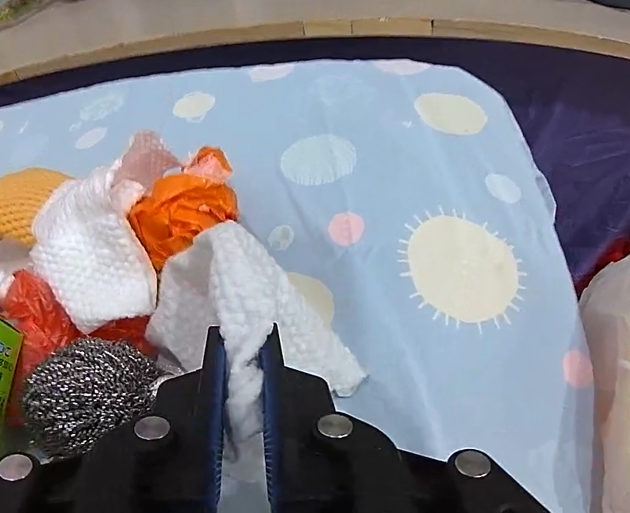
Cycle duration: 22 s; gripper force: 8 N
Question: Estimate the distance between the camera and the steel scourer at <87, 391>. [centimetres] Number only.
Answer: 13

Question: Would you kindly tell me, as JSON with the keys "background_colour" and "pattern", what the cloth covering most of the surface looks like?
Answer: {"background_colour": "light blue", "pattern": "rounded spots in cream, pink and pale blue, some with short lines around the edge"}

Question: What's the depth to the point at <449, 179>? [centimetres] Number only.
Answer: 25

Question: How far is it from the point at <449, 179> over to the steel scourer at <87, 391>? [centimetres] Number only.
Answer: 22

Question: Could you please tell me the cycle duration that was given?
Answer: The cycle duration given is 22 seconds.

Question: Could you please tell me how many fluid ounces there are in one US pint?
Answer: 16 US fluid ounces.

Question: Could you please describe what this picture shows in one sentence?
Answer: A black gripper holds a crumpled white textured sheet above a light blue patterned cloth, beside a pile of items that includes crumpled orange and red plastic and a metal scourer.

